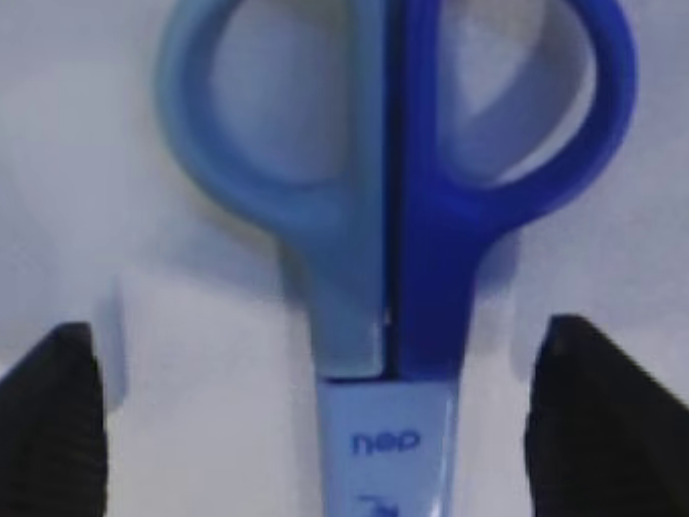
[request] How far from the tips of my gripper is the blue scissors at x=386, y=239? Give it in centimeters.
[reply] 1.6 centimeters
